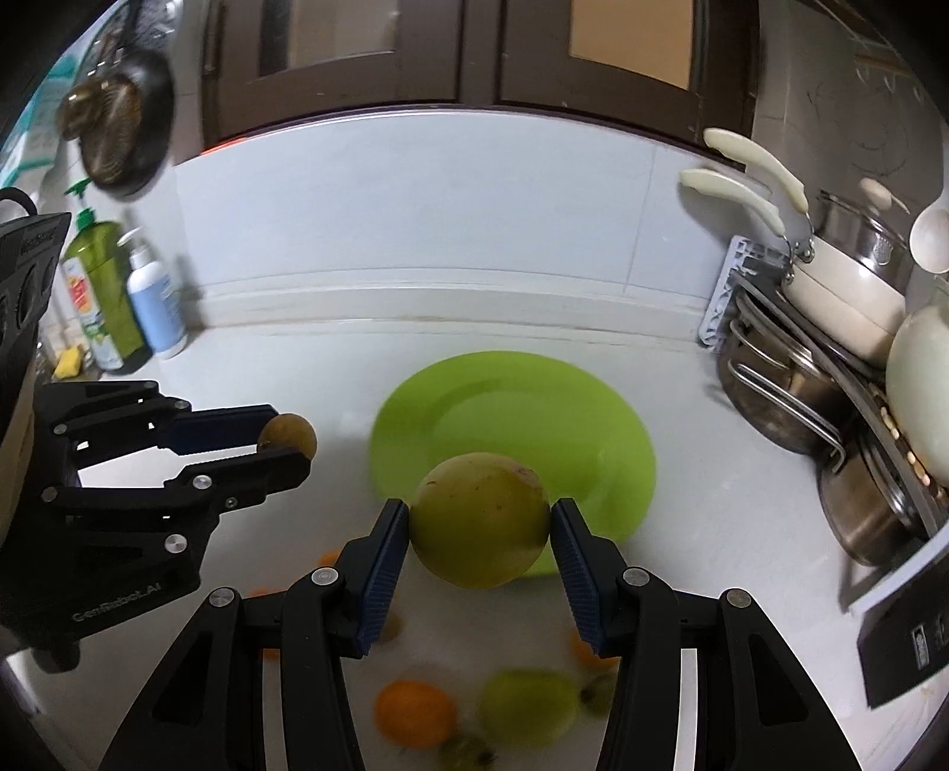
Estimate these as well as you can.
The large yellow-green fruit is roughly 0.04 metres across.
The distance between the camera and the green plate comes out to 0.32 metres.
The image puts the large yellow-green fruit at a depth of 0.10 metres.
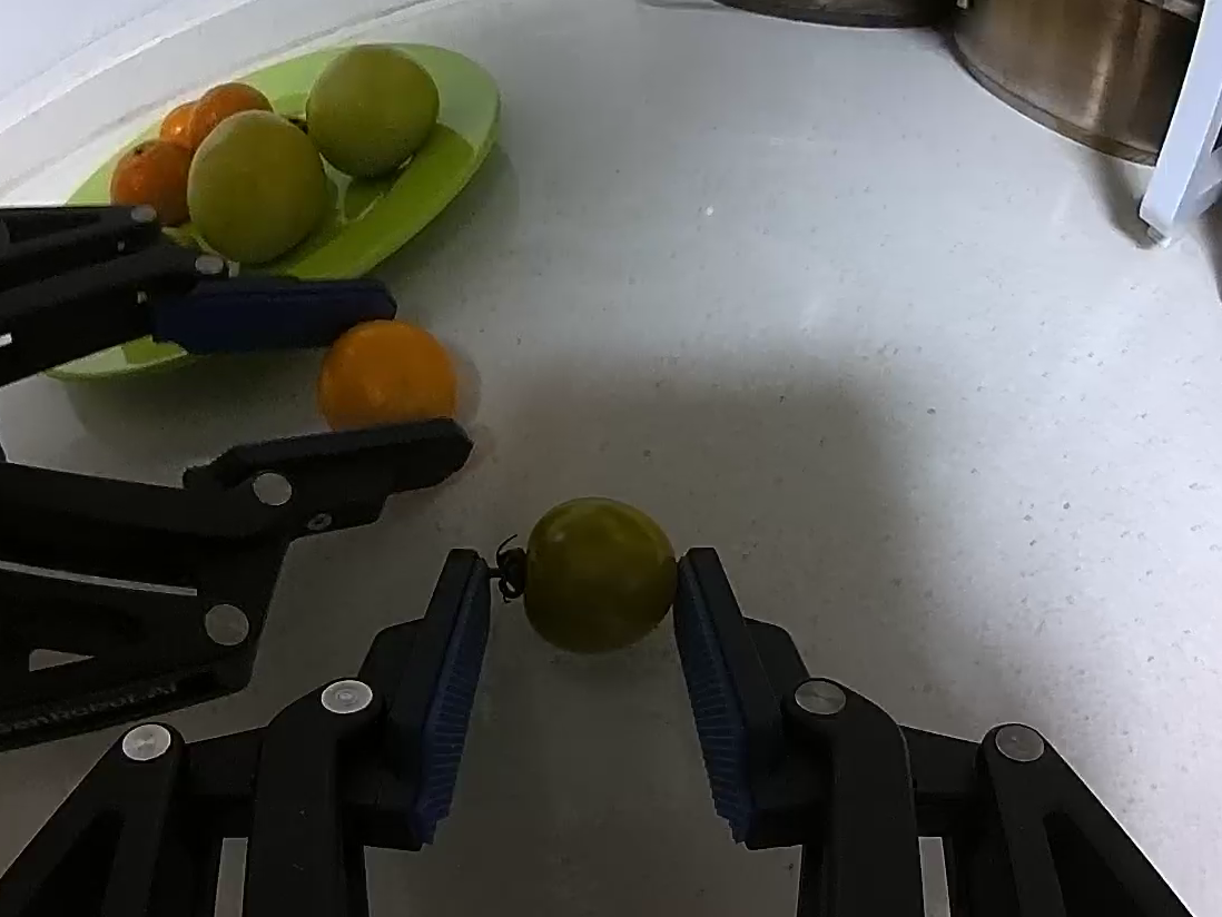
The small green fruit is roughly 0.03 metres across.
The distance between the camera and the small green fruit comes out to 0.11 metres.
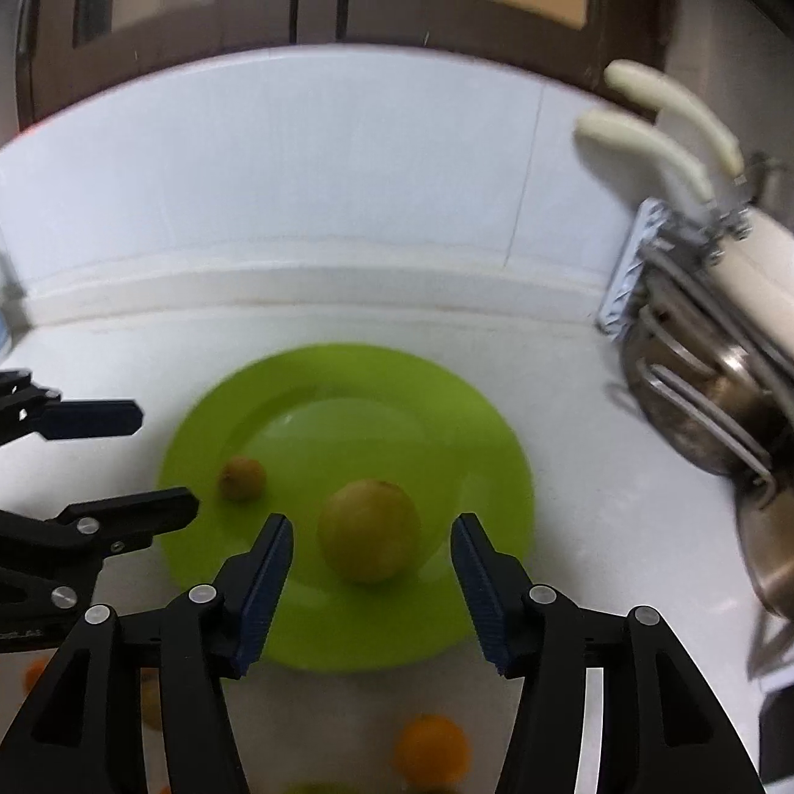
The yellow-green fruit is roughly 0.05 metres across.
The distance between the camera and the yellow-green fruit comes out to 0.16 metres.
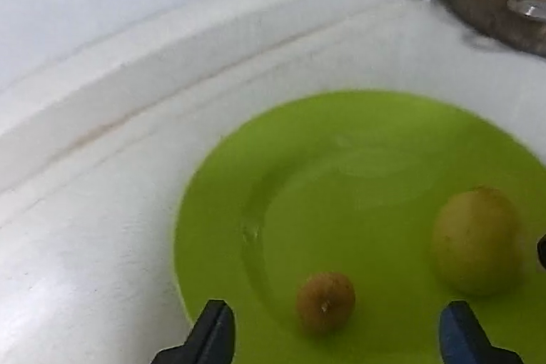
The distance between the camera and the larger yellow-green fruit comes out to 0.19 metres.
